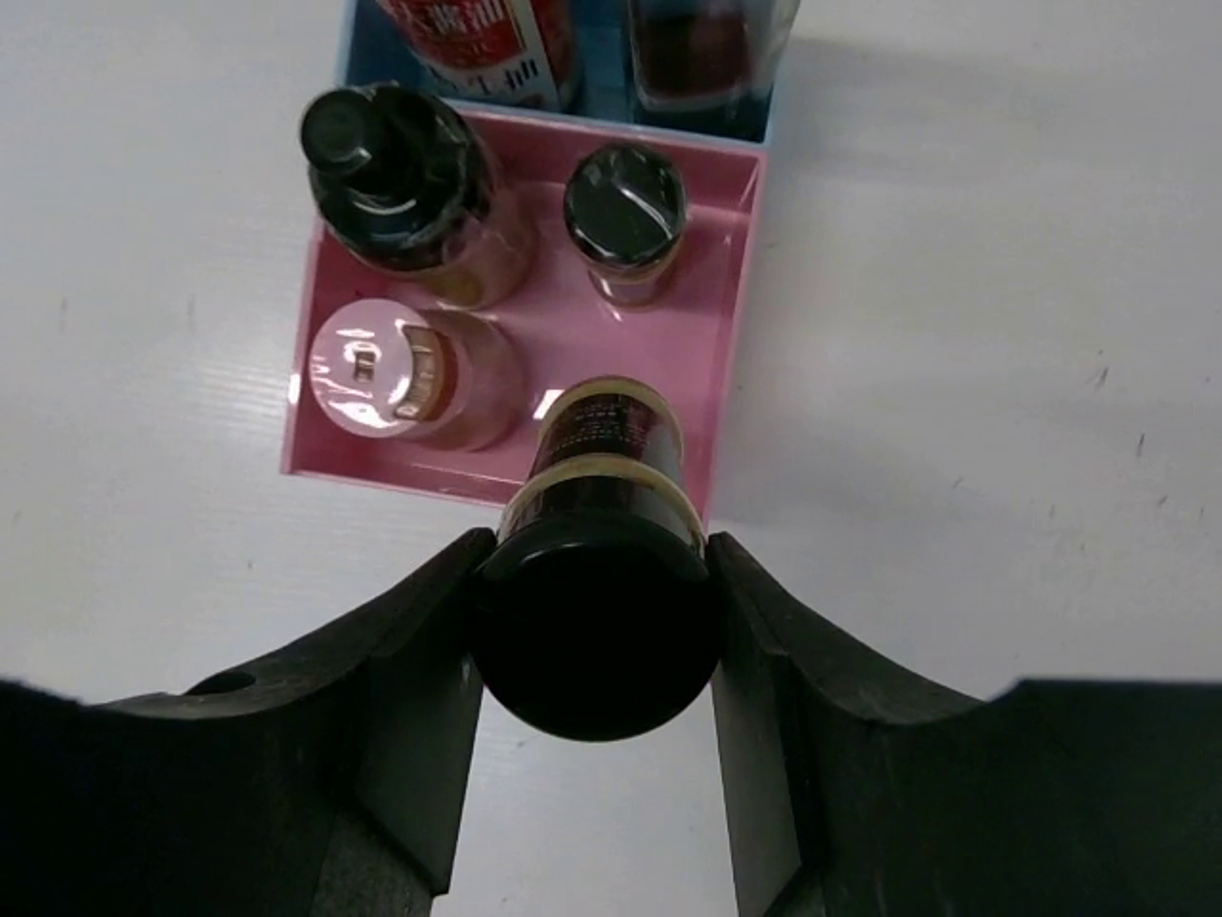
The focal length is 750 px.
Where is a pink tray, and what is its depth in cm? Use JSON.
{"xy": [569, 335], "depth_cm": 35.4}
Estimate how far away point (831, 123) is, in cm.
35.0
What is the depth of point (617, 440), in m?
0.15
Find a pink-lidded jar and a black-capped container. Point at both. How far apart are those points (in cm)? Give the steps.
Pink-lidded jar: at (434, 381), depth: about 25.0 cm
Black-capped container: at (409, 190), depth: about 23.6 cm
Offset in the image plane: about 5.9 cm
Depth offset = 25.0 - 23.6 = 1.4 cm
Total distance = sqrt(offset in the image plane^2 + depth offset^2) = sqrt(5.9^2 + 1.4^2) = 6.1 cm
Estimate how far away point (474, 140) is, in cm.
24.9
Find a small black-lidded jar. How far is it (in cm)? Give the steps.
Position in the image: (625, 199)
Edge pixels: (568, 226), (684, 226)
Size in pixels = 684 - 568 = 116 px
Real size: about 3.8 cm
Depth = focal length * real size / size in pixels = 750 * 3.8 / 116 = 24.6 cm
